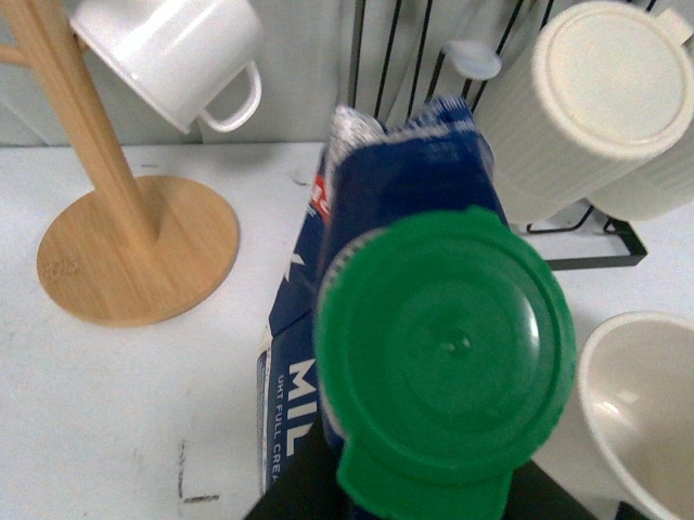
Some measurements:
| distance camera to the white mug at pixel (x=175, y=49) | 19cm. |
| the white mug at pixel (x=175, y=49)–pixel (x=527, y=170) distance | 17cm. |
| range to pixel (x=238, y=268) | 29cm. |
